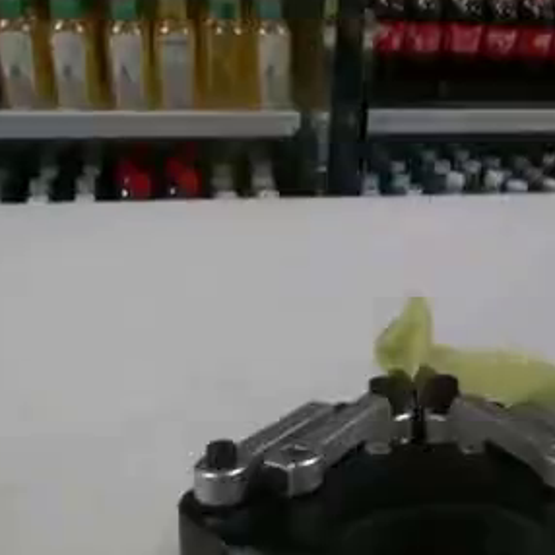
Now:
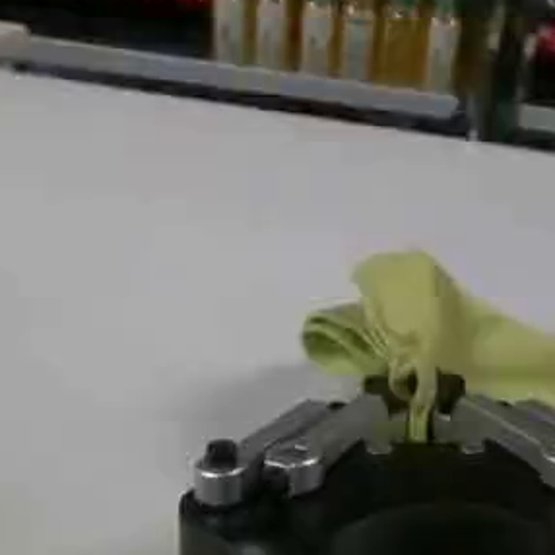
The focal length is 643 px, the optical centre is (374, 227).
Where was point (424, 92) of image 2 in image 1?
[260, 111]
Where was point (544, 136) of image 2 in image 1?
[395, 139]
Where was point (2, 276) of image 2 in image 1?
out of view
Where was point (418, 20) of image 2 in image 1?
[243, 33]
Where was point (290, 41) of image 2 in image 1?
[97, 75]
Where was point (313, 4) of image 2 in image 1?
[117, 29]
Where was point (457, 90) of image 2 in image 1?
[295, 103]
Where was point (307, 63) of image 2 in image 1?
[121, 97]
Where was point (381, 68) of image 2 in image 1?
[208, 92]
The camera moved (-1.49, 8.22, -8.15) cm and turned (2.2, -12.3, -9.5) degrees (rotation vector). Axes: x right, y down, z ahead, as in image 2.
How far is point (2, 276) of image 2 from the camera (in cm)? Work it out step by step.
Same point in image 1: out of view, so can't triangulate
Depth ≈ 30.1 cm
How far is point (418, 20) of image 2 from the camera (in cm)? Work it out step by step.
Same point in image 1: (243, 33)
Lens distortion: small
Corrected for the turn = (243, 33) rotated by (-2.2, 12.3, 9.5) degrees = (414, 55)
Parallax in y = 55 − 20 = 35 px
Pixels from centre = 55 − 227 = -172 px
Depth = (focal length × move down − pixels from centre × move ahead) / parallax = (643 × 8.22 − (-172) × (-8.15)) / 35 = (5285.46 − 1401.8) / 35 = 3883.66 / 35 = 111.0 cm
